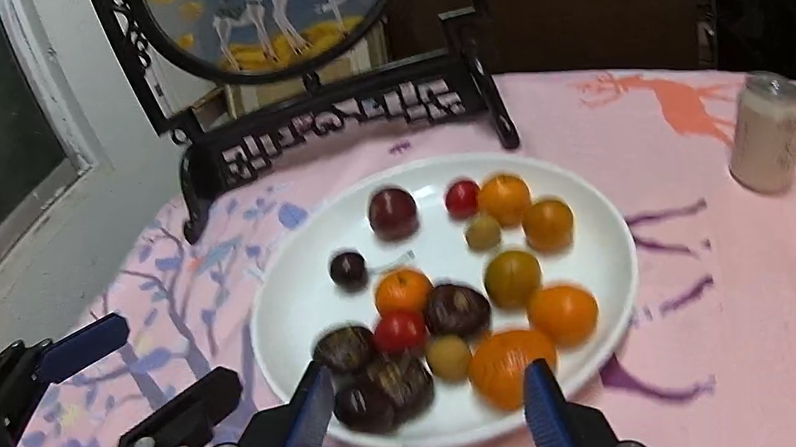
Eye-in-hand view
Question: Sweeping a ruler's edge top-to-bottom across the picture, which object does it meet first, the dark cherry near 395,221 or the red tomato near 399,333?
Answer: the dark cherry

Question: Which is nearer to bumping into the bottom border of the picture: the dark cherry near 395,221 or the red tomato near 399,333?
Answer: the red tomato

